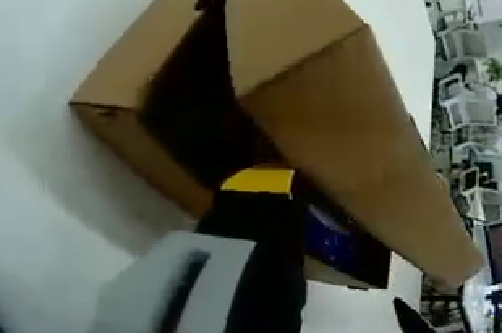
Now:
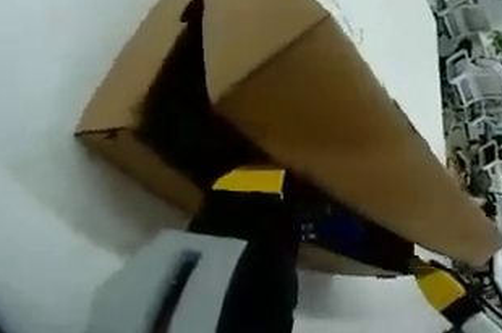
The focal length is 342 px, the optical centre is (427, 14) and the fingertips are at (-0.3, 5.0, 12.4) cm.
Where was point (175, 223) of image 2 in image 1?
[174, 217]
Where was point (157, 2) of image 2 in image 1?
out of view
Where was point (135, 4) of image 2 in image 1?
out of view
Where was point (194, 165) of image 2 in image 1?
[193, 157]
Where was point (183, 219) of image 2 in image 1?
[181, 212]
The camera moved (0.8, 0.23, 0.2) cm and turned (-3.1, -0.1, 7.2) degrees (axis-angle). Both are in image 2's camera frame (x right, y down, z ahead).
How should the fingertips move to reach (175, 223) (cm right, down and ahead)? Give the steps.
Same point in image 1: (174, 217)
Lens distortion: too large to triangulate
Depth ≈ 14.5 cm
Right of the camera ≈ -16.4 cm
Down from the camera ≈ 13.7 cm
Offset = (right, down, depth) − fingertips = (-16.4, 13.7, 14.5) − (-0.3, 5.0, 12.4) = (-16.1, 8.7, 2.1) cm
Between the fingers? no
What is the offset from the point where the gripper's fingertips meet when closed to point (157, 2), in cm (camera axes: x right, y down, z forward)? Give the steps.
Same point in image 1: out of view, so can't triangulate
Depth ≈ 18.6 cm
Right of the camera ≈ -19.0 cm
Down from the camera ≈ -0.9 cm
Offset = (right, down, depth) − fingertips = (-19.0, -0.9, 18.6) − (-0.3, 5.0, 12.4) = (-18.7, -5.9, 6.2) cm
Between the fingers? no
